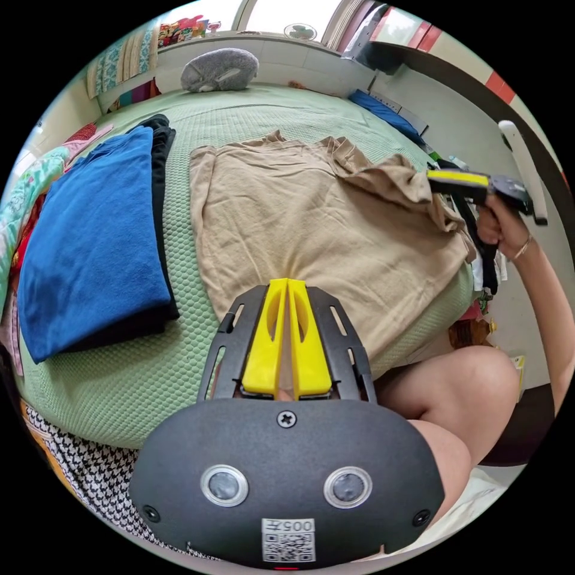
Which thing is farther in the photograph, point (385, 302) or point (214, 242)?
point (385, 302)

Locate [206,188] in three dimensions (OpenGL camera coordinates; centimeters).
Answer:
(-11.1, 13.7, -18.5)

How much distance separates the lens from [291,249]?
19.6 cm

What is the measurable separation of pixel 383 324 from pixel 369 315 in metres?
0.024

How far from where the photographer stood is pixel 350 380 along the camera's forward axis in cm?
6.4

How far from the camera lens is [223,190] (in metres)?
0.196

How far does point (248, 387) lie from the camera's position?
62 mm

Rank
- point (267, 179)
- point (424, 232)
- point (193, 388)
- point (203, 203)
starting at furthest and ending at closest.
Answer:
point (424, 232) → point (267, 179) → point (203, 203) → point (193, 388)

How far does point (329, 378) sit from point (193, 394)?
160 millimetres

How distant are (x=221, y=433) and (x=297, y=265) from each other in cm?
17.3

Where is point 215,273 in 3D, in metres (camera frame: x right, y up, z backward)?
(-0.079, 0.019, -0.169)

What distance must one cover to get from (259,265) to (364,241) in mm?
155

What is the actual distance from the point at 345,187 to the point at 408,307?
222 mm

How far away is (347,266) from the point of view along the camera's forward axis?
20.5cm

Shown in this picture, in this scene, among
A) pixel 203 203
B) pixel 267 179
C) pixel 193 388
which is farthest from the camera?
pixel 267 179

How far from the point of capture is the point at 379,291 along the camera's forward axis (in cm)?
20.3

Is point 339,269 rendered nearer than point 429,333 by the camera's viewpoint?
Yes

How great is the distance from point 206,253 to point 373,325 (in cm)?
21.4

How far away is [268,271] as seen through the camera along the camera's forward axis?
182 millimetres

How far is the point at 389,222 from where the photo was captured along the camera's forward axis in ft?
0.819

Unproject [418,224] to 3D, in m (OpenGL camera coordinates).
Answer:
(0.258, 0.134, -0.262)

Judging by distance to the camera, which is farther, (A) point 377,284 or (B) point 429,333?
(B) point 429,333

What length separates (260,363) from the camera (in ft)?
0.229
